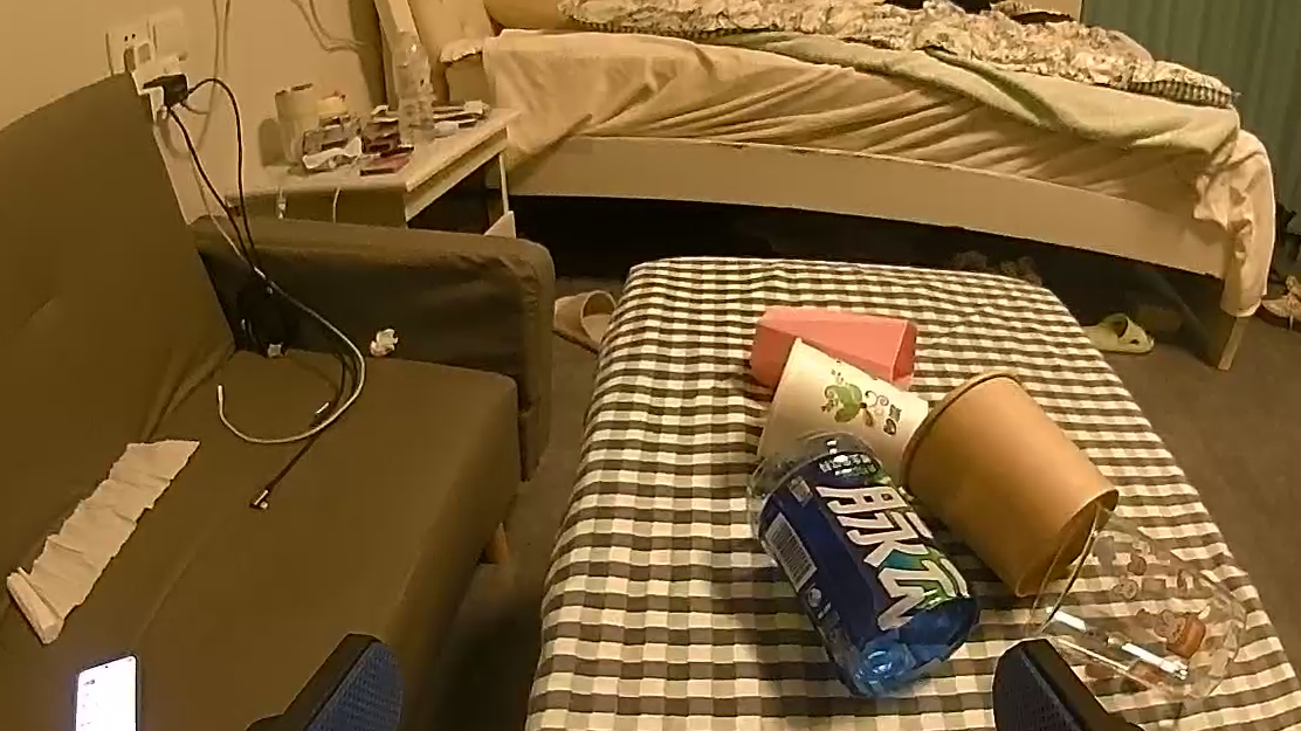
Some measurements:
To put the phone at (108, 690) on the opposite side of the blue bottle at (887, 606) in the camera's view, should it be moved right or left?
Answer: right
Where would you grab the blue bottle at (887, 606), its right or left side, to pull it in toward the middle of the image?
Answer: left
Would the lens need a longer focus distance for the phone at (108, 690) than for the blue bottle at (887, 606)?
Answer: yes
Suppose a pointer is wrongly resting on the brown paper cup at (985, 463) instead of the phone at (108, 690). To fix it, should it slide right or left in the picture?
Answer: left
